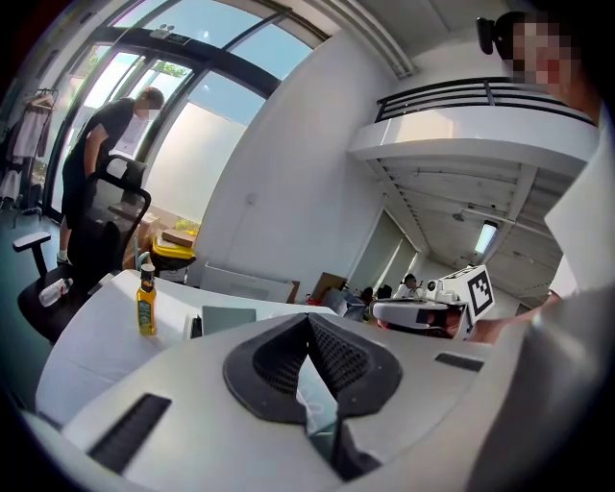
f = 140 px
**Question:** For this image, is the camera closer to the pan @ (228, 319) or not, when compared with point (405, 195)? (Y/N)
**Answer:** Y.

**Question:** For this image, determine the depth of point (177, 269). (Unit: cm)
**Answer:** 103.9 cm.

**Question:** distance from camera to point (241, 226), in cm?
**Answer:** 141.1 cm.

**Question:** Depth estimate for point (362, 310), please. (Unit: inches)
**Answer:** 82.7 in.

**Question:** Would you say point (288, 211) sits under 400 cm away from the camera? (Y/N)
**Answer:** Y.

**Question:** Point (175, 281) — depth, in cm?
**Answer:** 104.5 cm.

